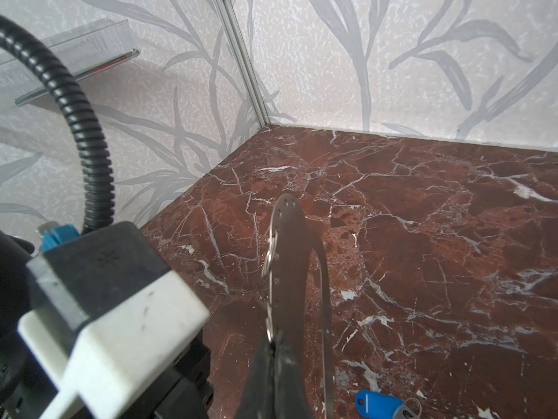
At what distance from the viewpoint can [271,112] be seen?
841mm

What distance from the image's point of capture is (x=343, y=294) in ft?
1.096

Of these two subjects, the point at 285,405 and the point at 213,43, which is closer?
the point at 285,405

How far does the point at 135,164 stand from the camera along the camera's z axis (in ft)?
2.100

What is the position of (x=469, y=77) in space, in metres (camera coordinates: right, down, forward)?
(0.338, -0.220, 0.436)

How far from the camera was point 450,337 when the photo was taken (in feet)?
0.871

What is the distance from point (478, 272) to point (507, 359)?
0.301ft

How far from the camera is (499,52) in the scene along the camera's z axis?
1.295 feet

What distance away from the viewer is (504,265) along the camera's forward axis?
11.76 inches

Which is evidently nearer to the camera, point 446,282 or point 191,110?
point 446,282

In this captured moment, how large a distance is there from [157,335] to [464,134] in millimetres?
615

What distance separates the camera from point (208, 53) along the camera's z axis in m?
0.691

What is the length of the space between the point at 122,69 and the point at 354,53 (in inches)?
21.74

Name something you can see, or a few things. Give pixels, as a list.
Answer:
- thin silver wire ring (267, 261)

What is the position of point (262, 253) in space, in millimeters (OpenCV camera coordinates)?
(-31, 76, 432)

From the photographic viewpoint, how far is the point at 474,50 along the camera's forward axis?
411 mm

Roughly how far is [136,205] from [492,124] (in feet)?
2.784

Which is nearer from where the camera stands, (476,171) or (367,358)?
(367,358)
